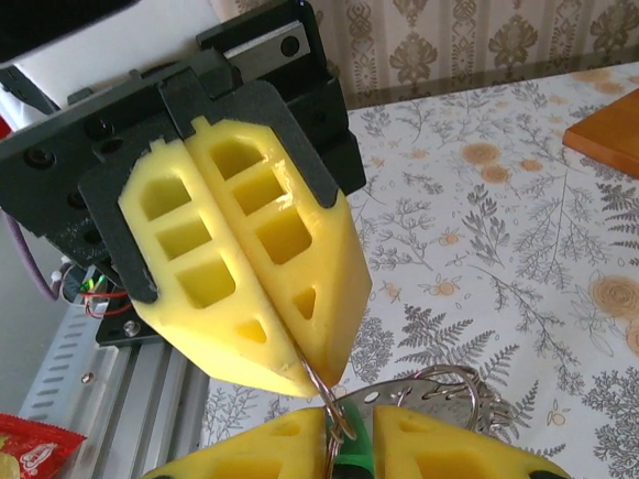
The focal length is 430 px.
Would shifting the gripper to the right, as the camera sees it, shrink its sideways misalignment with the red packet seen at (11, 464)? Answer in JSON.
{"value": "no"}
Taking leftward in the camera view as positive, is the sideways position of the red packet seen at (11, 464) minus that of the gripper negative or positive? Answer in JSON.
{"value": "positive"}
